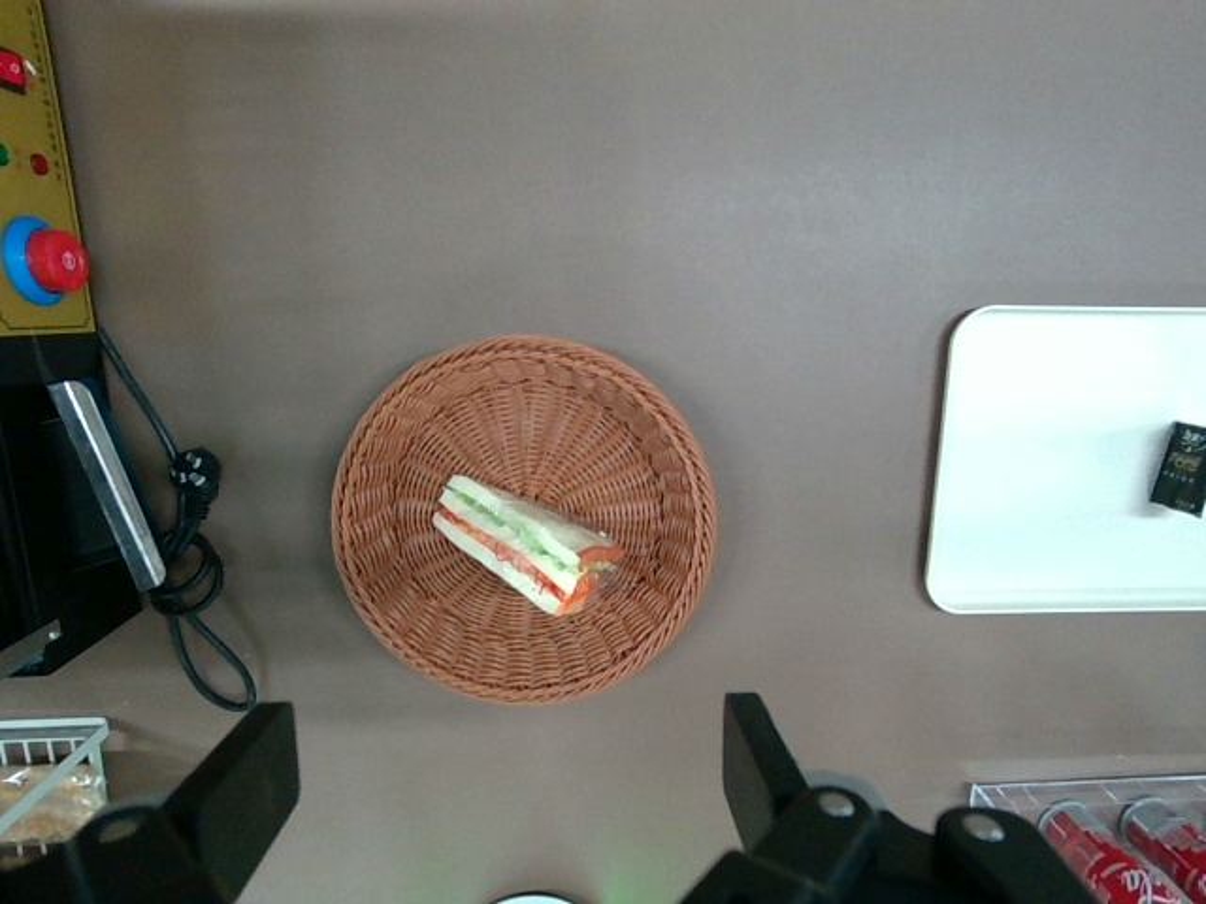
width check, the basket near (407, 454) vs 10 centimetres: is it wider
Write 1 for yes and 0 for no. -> 1
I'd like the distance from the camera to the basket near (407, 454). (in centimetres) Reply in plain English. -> The basket near (407, 454) lies at roughly 58.2 centimetres from the camera.
